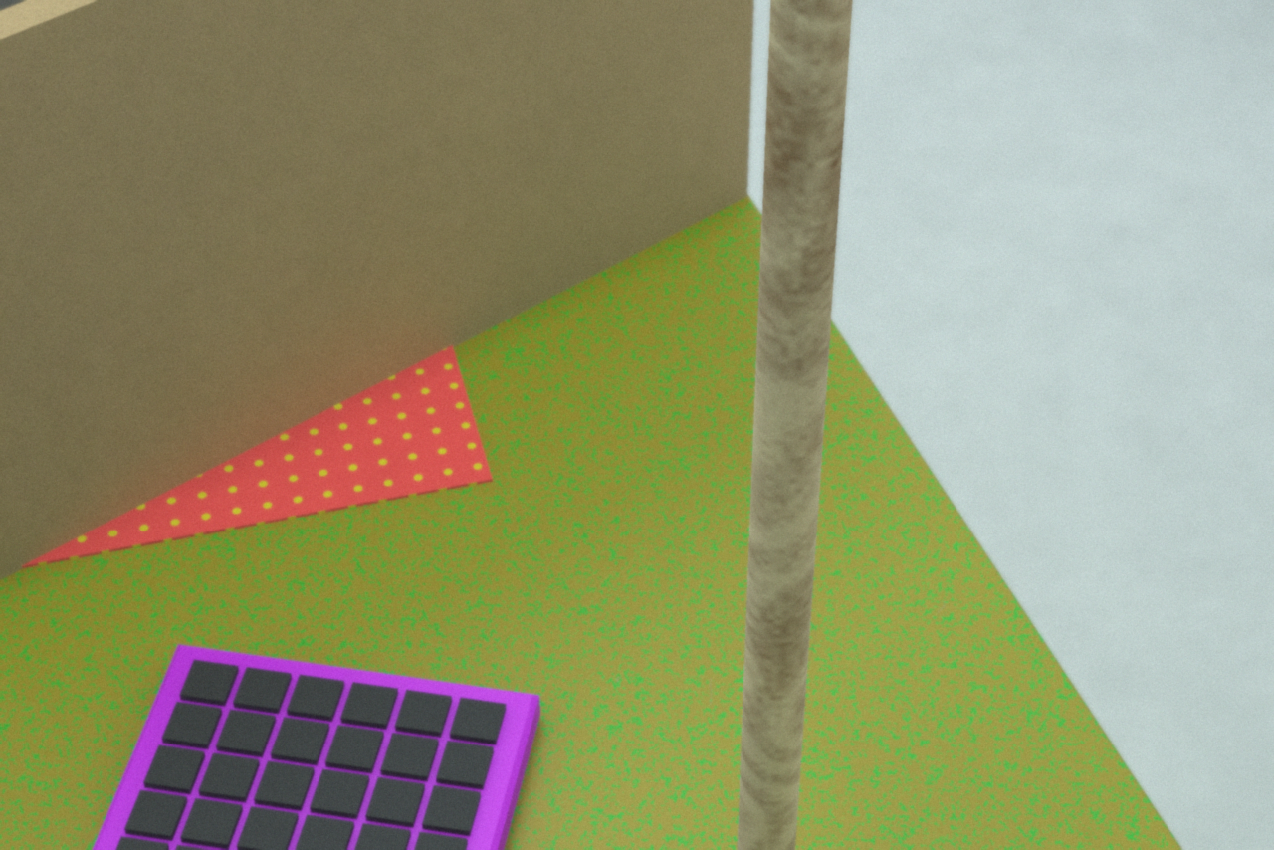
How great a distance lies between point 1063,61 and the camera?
2.433m

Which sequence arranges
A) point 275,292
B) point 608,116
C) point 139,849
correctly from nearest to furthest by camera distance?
1. point 139,849
2. point 275,292
3. point 608,116

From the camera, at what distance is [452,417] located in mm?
944

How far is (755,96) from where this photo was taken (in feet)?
7.856

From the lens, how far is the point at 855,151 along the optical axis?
91.71 inches

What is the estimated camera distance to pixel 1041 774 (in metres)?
0.820

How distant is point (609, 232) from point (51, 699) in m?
0.303

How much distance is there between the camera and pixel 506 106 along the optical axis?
915 millimetres

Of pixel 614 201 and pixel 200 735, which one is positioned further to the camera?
pixel 614 201

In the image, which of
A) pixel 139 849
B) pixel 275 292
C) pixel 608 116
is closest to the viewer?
pixel 139 849

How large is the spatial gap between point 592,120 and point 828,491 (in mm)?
175

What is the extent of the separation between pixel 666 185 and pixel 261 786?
0.331 meters

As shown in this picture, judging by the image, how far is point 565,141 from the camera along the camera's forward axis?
3.112ft

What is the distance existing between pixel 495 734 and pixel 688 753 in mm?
68

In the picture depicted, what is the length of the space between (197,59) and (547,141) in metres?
0.176

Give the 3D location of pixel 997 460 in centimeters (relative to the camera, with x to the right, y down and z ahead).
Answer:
(30.4, 3.0, 202.8)

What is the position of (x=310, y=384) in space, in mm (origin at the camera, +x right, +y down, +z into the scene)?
(-127, -16, 933)

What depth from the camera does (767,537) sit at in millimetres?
579

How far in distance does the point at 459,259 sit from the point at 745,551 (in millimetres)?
166

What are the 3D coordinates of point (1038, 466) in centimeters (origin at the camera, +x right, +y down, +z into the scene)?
(33.7, 3.5, 202.3)

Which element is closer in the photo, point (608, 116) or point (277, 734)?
point (277, 734)

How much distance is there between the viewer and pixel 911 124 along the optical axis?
2.359 meters
